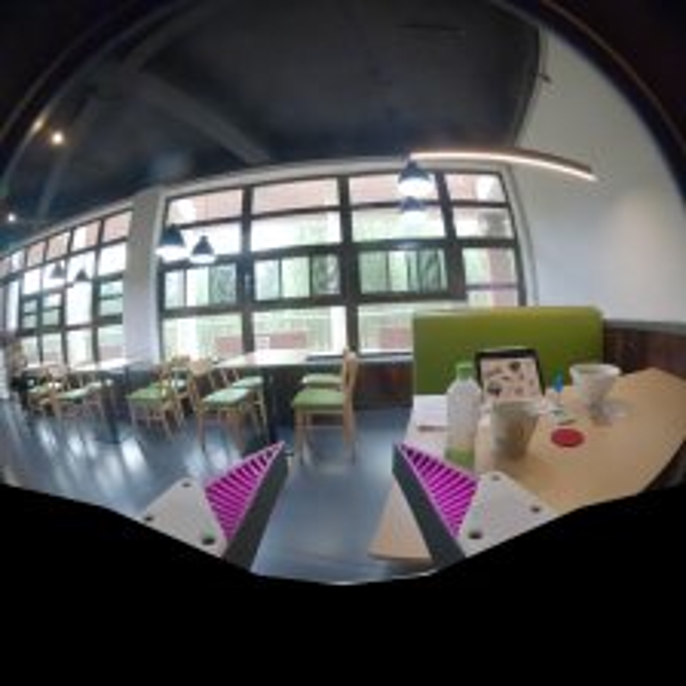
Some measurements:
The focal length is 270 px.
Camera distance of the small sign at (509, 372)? 76.3 cm.
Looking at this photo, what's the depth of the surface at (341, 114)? 208.6 cm.
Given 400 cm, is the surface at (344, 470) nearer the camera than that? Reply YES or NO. YES.
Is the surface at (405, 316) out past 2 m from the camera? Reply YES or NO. YES.
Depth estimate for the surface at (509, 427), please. 39.1 cm.
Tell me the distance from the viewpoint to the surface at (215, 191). 308.8 cm.
